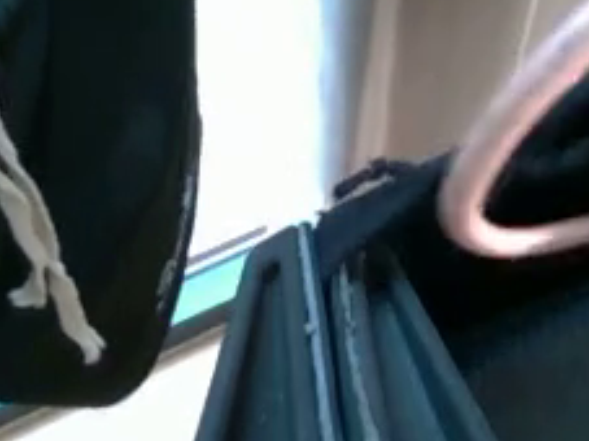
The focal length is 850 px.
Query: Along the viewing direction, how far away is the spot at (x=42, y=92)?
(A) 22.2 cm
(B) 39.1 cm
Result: B
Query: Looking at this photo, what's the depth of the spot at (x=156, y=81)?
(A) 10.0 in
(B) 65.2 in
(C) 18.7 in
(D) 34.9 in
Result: C
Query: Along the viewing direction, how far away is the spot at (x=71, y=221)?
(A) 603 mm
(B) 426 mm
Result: B
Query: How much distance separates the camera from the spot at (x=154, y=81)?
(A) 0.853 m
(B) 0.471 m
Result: B
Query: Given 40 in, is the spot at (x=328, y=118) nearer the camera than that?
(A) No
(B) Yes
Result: B
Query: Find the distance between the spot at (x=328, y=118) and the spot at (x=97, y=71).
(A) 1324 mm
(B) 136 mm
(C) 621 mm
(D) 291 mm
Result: D
